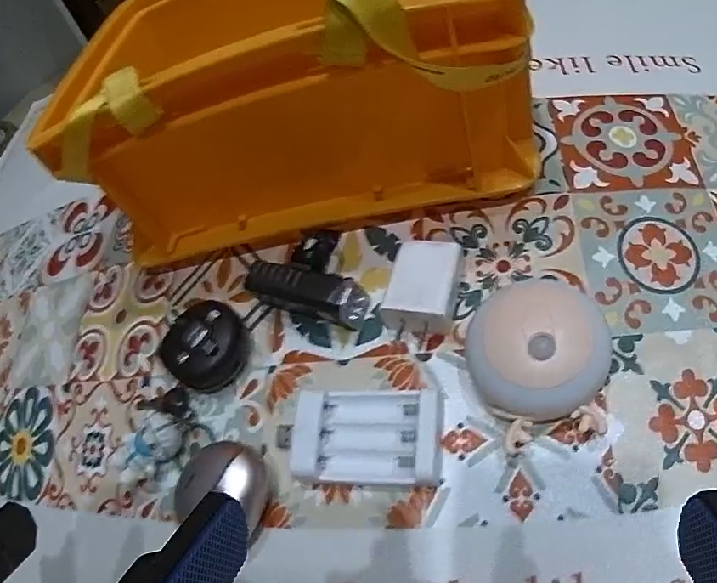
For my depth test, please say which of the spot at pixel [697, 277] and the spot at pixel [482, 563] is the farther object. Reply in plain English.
Seen from the camera, of the spot at pixel [697, 277] and the spot at pixel [482, 563] the further one is the spot at pixel [697, 277].
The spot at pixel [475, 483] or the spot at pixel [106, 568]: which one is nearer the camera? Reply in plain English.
Of the spot at pixel [475, 483] and the spot at pixel [106, 568], nearest the camera position is the spot at pixel [475, 483].
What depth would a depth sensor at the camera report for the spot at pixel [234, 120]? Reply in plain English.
The spot at pixel [234, 120] is at a depth of 26.4 cm.
